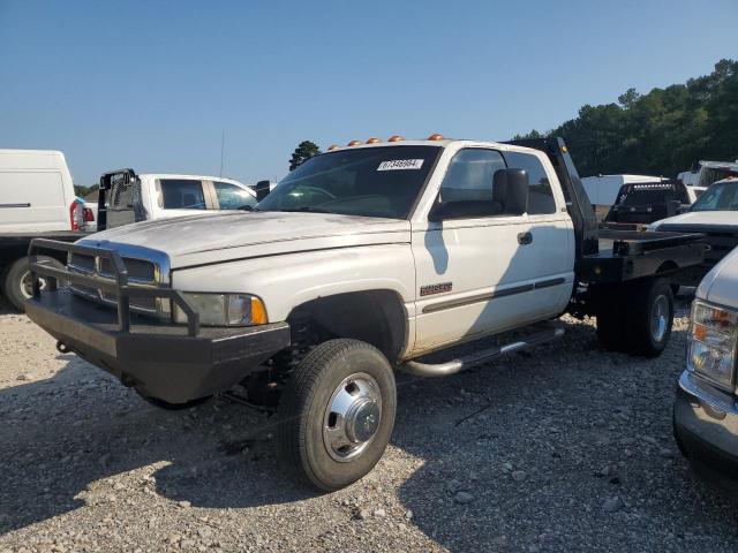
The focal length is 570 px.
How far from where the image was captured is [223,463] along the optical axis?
11.4ft

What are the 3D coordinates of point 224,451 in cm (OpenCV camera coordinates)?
(-91, 110, 360)

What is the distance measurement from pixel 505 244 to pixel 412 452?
64.0 inches

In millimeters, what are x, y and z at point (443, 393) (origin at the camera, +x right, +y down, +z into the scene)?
(602, 948, 4637)

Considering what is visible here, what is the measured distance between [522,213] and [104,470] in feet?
10.4

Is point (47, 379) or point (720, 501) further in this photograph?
point (47, 379)

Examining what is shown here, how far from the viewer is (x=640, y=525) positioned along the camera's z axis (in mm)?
2779

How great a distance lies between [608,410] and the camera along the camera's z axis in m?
4.23

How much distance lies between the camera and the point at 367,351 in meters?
3.20

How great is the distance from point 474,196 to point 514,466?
6.07ft

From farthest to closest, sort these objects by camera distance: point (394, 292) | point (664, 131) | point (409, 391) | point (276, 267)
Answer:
point (664, 131) → point (409, 391) → point (394, 292) → point (276, 267)

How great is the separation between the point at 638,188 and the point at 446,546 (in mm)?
14405

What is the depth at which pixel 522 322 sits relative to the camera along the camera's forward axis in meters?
4.52

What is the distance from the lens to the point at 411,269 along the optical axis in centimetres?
346

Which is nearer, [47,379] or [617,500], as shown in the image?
[617,500]

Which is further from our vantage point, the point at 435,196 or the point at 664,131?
the point at 664,131

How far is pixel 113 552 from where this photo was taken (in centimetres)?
264

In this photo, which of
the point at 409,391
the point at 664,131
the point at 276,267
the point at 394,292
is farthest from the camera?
the point at 664,131

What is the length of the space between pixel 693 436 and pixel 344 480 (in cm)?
174

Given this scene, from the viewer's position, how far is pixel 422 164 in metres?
3.83

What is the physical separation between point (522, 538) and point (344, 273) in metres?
1.57

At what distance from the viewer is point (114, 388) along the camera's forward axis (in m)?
4.74

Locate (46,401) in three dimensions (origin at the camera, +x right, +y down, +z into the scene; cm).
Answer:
(-252, 98, 448)
